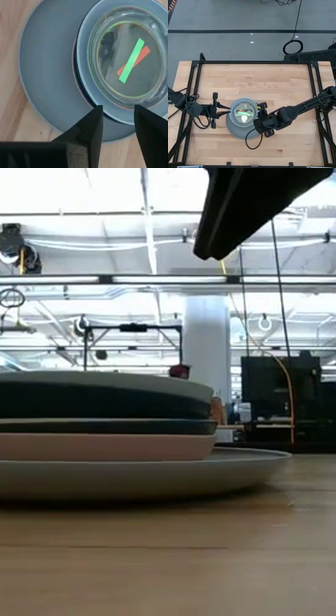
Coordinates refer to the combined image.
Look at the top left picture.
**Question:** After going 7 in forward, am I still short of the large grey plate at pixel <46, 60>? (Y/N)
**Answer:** N

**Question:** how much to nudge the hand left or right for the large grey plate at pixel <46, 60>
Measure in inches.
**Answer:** Left by 3.6 in

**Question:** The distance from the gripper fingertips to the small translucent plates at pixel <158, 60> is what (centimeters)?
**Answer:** 17.3 cm

